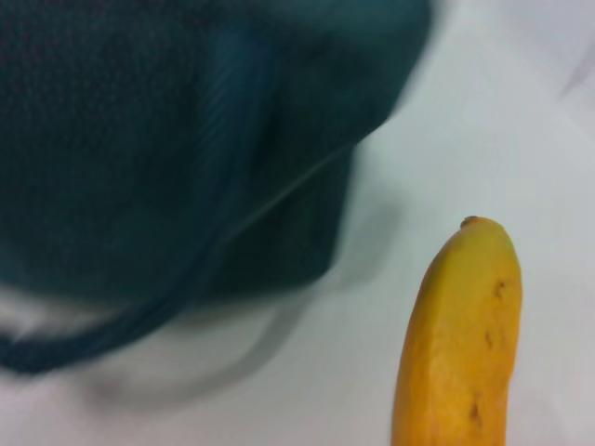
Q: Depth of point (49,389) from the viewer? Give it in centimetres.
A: ~27.9 centimetres.
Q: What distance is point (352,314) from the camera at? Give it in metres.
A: ~0.326 metres.
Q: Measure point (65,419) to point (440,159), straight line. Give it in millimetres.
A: ~284 millimetres.
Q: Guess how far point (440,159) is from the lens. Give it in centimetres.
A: ~40.0 centimetres.
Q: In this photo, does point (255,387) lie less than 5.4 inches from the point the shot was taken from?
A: Nope.
